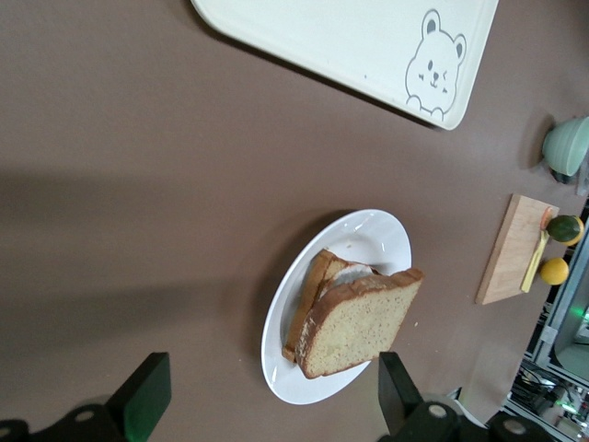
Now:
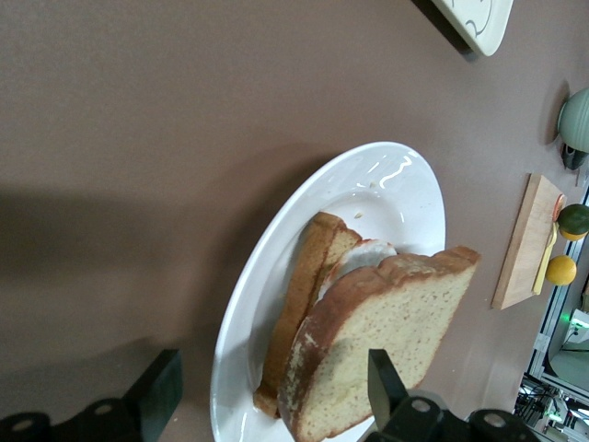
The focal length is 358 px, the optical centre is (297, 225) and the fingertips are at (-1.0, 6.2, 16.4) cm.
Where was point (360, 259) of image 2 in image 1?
[346, 276]
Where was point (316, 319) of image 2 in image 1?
[315, 311]
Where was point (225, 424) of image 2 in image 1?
[268, 365]
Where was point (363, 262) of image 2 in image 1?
[348, 278]
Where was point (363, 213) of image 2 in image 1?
[352, 244]
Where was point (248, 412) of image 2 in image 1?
[279, 359]
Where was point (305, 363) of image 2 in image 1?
[309, 332]
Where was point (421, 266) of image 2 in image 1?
[377, 284]
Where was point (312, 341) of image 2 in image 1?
[313, 322]
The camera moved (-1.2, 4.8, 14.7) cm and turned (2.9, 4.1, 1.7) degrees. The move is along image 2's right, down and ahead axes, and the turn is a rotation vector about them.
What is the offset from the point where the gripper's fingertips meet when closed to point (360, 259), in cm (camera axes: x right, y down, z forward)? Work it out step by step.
In image 1: (346, 276)
Lens distortion: small
With the camera's turn undone = (346, 276) rotated by (-2.9, -4.1, -1.7) degrees = (322, 293)
Disparity in x = 322 - 360 = -38 px
Pixels from centre = 322 - 297 = 25 px
Depth = (focal length · move right - pixels from centre · move ahead) / disparity = (358 · (-1.2) - 25 · 14.7) / (-38) = (-429.6 - 367.5) / (-38) = -797.1 / (-38) = 21.0 cm
Right of the camera = (x - centre x) · depth / focal length = (360 - 297) · 21.0 / 358 = 3.7 cm
Down from the camera = (y - centre y) · depth / focal length = (259 - 225) · 21.0 / 358 = 2.0 cm
Offset = (right, down, depth) - fingertips = (3.7, 2.0, 21.0) - (-1.0, 6.2, 16.4) = (4.7, -4.2, 4.6) cm
Is that point where the fingertips would close? no
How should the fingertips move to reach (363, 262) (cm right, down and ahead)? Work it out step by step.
In image 1: (348, 278)
Lens distortion: small
With the camera's turn undone = (348, 278) rotated by (-2.9, -4.1, -1.7) degrees = (324, 295)
Disparity in x = 324 - 363 = -39 px
Pixels from centre = 324 - 297 = 27 px
Depth = (focal length · move right - pixels from centre · move ahead) / disparity = (358 · (-1.2) - 27 · 14.7) / (-39) = (-429.6 - 396.9) / (-39) = -826.5 / (-39) = 21.2 cm
Right of the camera = (x - centre x) · depth / focal length = (363 - 297) · 21.2 / 358 = 3.9 cm
Down from the camera = (y - centre y) · depth / focal length = (262 - 225) · 21.2 / 358 = 2.2 cm
Offset = (right, down, depth) - fingertips = (3.9, 2.2, 21.2) - (-1.0, 6.2, 16.4) = (4.9, -4.0, 4.8) cm
Is that point where the fingertips would close? no
